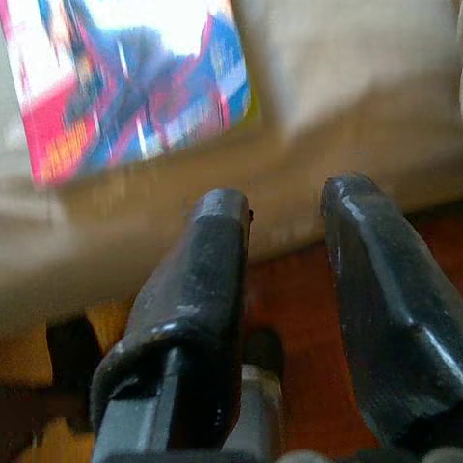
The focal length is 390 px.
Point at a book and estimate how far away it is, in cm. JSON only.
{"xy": [122, 81], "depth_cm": 23.1}
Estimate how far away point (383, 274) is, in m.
0.062
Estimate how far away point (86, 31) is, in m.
0.234
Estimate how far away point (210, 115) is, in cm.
23.1
